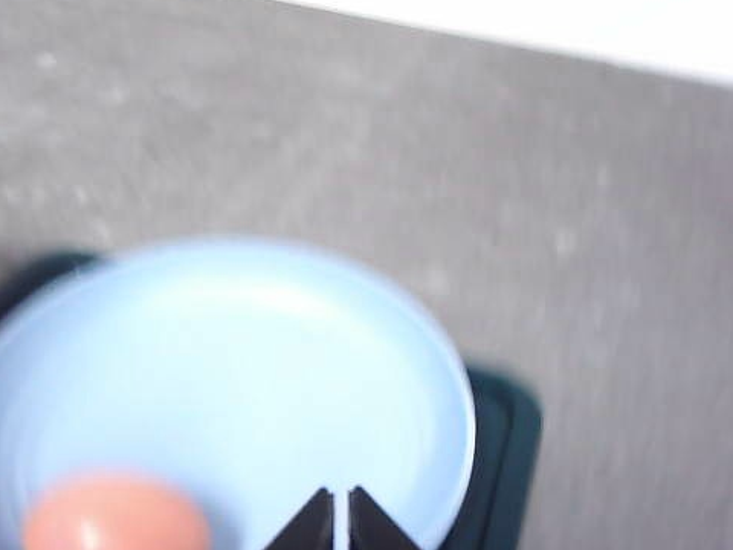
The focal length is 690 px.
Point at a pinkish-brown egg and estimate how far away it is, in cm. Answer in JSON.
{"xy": [116, 543], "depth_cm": 21.5}
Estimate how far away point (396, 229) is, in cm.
40.1
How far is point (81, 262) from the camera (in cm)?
36.2
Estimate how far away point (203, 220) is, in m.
0.399
